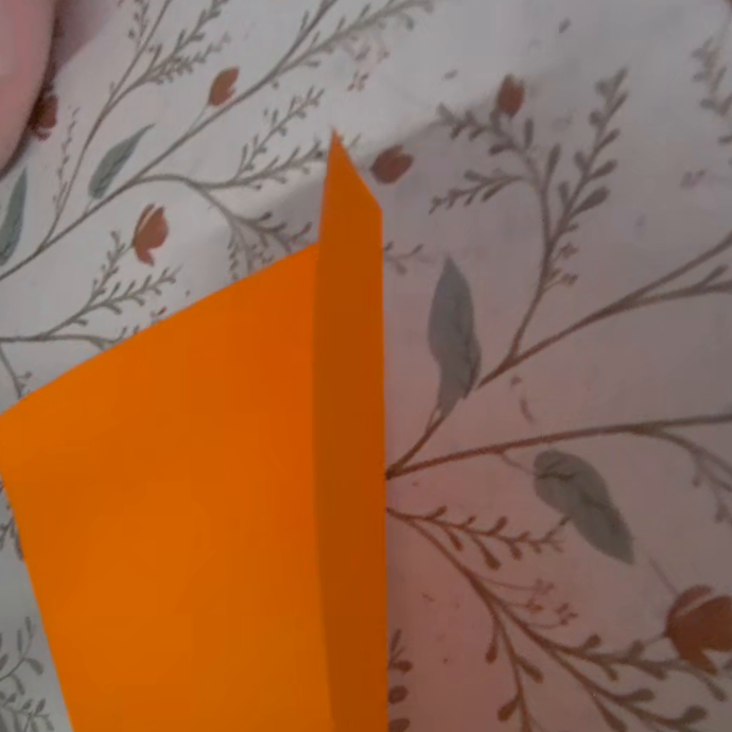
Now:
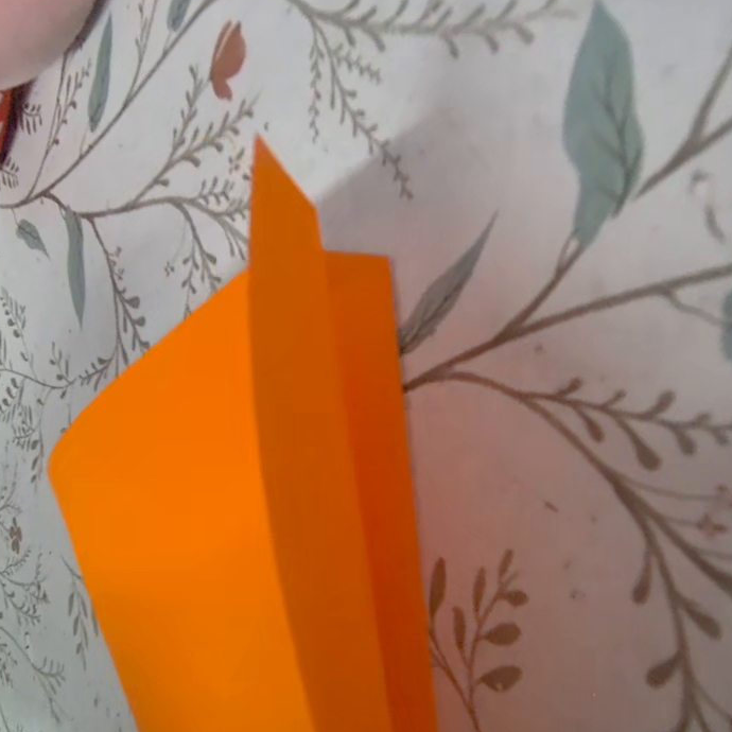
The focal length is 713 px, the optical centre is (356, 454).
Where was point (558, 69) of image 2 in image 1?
[423, 296]
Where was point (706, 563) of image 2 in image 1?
[532, 632]
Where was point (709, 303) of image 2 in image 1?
[525, 461]
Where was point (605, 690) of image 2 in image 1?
[470, 728]
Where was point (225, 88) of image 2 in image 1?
[147, 255]
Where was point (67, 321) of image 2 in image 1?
out of view
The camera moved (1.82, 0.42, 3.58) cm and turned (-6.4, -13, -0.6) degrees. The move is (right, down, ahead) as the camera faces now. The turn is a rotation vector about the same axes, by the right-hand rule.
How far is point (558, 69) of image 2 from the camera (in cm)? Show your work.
Match in image 1: (423, 296)
Lens distortion: small, but non-square pixels can throw off triangulation
Depth by eye ≈ 10.0 cm
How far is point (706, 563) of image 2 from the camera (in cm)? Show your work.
Match in image 1: (532, 632)
Lens distortion: small, but non-square pixels can throw off triangulation
Depth by eye ≈ 8.6 cm
